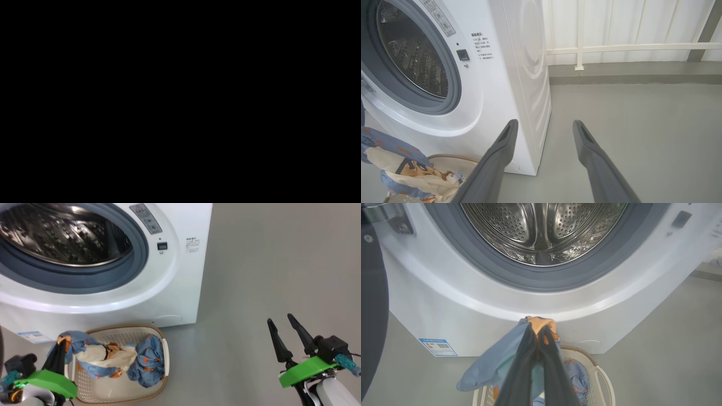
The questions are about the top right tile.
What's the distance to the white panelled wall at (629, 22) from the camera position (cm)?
It's 92.3 cm away.
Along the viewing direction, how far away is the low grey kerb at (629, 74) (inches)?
That's 38.5 in.
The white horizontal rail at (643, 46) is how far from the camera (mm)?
945 mm from the camera.
